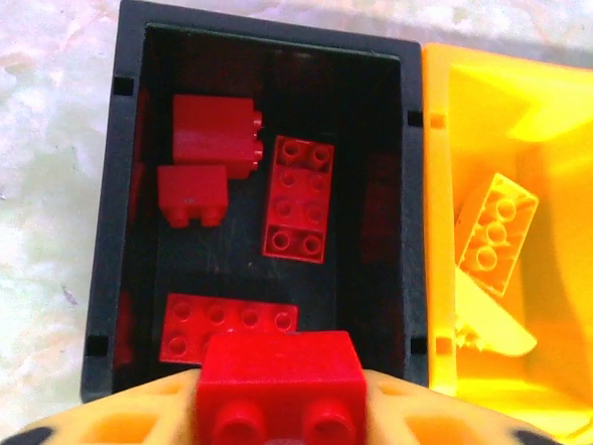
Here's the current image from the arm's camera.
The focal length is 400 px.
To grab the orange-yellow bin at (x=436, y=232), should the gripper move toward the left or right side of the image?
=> Right
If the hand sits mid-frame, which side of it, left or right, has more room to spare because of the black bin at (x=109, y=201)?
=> Right
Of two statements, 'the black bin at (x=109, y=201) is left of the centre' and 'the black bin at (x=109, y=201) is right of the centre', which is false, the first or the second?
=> The second
